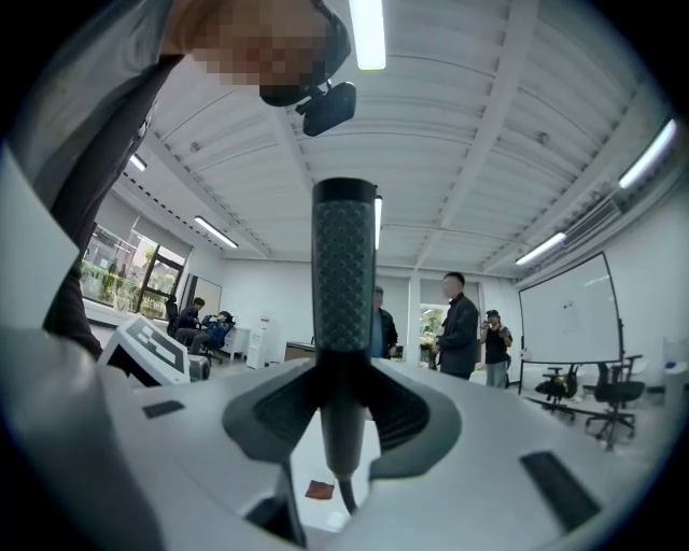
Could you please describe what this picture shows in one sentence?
A fisheye view from a gripper shows a dark textured handle in the centre, a person with a blurred face leaning in at the upper left, and a bright white room with several people, chairs and a whiteboard in the background.
Relative to the textured shaft at (345, 269), how far back does the spot at (208, 250) sit, in m? Tell me briefly.
3.60m farther.
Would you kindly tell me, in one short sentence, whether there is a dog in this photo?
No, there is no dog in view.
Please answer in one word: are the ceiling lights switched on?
Yes
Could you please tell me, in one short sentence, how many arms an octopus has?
An octopus has eight arms.
